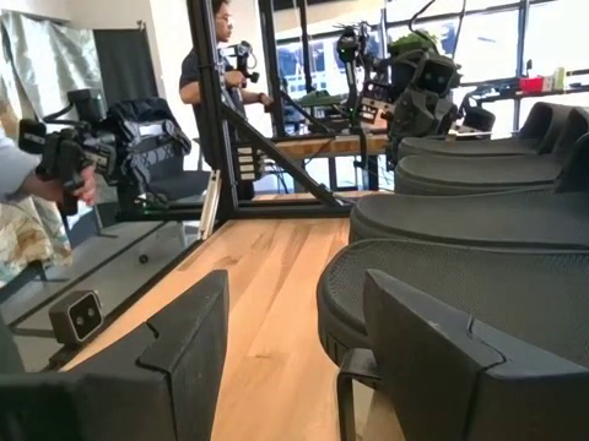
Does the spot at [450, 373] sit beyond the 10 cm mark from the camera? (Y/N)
N.
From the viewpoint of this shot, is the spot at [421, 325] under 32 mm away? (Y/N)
N.
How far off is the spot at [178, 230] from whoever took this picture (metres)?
0.829 m.
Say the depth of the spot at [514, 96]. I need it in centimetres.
367.1 cm.
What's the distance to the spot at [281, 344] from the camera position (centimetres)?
41.1 cm.
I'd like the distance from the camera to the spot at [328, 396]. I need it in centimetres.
34.2 cm.
